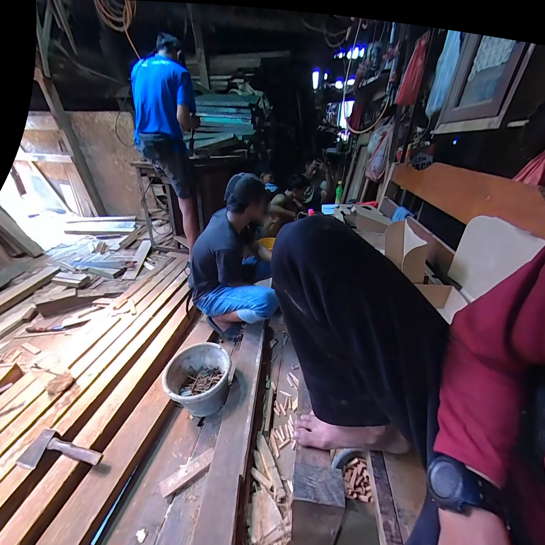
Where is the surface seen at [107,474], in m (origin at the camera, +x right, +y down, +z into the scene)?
(-0.555, 0.679, 0.799)

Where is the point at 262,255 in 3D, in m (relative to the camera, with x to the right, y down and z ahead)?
(-0.063, -0.104, 1.474)

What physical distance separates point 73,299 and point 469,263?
6.972ft

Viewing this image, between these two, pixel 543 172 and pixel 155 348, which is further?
pixel 155 348

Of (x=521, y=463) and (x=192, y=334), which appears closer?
(x=521, y=463)

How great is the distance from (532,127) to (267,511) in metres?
1.34

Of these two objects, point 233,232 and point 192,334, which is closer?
point 233,232

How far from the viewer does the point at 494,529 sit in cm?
22.5

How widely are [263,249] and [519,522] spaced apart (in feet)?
4.35

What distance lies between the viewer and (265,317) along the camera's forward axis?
3.815 ft

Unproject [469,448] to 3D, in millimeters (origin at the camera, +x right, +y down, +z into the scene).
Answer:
(219, 196, 265)

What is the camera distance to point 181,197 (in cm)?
185.5

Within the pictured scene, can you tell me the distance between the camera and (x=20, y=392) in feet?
3.21

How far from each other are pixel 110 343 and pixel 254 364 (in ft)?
2.54

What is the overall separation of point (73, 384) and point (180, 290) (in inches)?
28.29

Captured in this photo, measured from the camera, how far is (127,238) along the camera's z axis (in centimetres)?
251.8

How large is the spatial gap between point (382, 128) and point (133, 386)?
199.6 cm

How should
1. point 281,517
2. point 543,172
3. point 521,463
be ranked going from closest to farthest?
point 521,463
point 543,172
point 281,517

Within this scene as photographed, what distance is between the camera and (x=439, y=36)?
962 mm

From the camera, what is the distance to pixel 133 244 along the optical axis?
2483 millimetres

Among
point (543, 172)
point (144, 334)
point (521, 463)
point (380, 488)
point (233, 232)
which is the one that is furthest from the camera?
point (144, 334)

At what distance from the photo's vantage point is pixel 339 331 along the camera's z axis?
0.33 metres

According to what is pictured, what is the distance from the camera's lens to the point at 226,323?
1.43 meters
